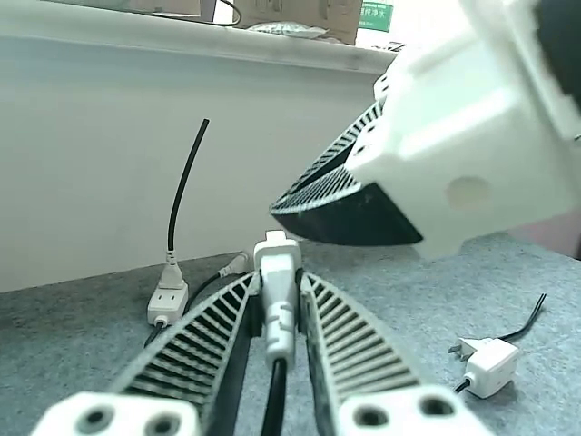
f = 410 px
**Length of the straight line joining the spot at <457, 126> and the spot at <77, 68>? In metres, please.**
0.388 m.

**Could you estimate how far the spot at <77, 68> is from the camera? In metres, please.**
0.382 m.

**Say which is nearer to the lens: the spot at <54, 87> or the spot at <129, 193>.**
The spot at <54, 87>.

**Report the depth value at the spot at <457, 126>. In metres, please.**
0.099 m.

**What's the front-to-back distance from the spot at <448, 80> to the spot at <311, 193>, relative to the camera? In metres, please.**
0.040 m.

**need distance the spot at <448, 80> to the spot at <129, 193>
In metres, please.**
0.400 m.

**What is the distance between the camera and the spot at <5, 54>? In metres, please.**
0.350 m.

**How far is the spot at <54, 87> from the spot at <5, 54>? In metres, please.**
0.044 m.

